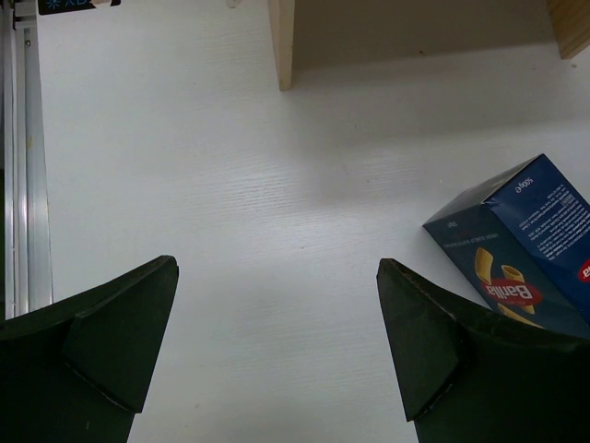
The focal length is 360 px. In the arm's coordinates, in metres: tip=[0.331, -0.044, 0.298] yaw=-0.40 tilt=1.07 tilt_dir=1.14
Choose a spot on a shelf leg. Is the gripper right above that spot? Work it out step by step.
Shelf leg: at (281, 41)
Going straight down, the gripper lands at: (274, 283)
Gap right in the picture ≈ 0.005 m
Gap up in the picture ≈ 0.244 m
Picture right, in the arm's axes = (cos(yaw), sin(yaw)) = (cos(-0.40), sin(-0.40)) = (0.921, -0.389)
Picture up, in the arm's axes = (-sin(yaw), cos(yaw)) = (0.389, 0.921)
Move = gap right × picture right + gap up × picture up = 0.005 × (0.921, -0.389) + 0.244 × (0.389, 0.921) = (0.100, 0.223) m
Goal = tip + move = (0.331, -0.044) + (0.100, 0.223) = (0.431, 0.179) m
Length of the move = √(0.100² + 0.223²) = 0.244 m
Lined up (within 0.02 m)? 0.244 ≥ 0.02, so no
